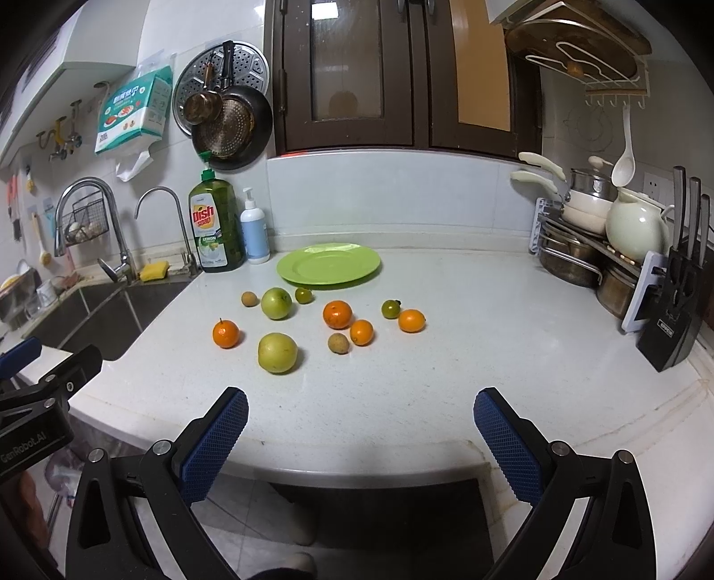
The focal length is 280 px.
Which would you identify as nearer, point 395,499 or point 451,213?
point 395,499

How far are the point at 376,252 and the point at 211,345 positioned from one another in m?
0.443

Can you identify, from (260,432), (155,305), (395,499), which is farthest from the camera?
(155,305)

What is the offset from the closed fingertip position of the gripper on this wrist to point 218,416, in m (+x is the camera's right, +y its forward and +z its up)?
(-0.051, -0.047, -0.002)

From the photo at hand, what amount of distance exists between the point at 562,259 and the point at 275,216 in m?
0.725

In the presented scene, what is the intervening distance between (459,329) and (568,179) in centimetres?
58.8

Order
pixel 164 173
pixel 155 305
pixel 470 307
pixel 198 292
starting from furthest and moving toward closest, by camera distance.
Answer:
pixel 155 305 > pixel 164 173 > pixel 198 292 > pixel 470 307

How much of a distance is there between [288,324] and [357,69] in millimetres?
670

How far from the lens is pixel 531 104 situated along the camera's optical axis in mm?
517

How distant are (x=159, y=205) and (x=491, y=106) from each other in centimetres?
100.5

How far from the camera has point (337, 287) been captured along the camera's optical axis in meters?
0.514

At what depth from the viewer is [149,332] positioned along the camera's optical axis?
39.8 centimetres

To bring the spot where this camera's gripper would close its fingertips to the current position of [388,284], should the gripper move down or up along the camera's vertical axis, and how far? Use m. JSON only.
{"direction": "up", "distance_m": 0.078}

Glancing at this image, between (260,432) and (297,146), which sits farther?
(297,146)

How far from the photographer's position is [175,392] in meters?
0.287

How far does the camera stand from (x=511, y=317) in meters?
0.416

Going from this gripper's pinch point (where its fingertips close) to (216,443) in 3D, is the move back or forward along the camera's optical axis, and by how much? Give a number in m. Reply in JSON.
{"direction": "back", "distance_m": 0.053}

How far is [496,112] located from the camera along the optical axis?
55.9 centimetres

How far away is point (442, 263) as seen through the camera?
610mm

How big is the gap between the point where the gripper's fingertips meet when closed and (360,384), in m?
0.188

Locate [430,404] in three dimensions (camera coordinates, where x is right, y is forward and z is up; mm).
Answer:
(76, 280, -107)

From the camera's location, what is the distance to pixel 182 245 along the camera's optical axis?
0.691m

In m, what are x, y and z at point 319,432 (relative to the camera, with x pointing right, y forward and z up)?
(-0.041, 0.252, -0.126)

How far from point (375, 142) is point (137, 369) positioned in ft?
2.366

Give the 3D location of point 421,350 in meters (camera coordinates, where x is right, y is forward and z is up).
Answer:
(0.080, 0.358, -0.058)

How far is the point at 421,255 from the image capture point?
0.649 metres
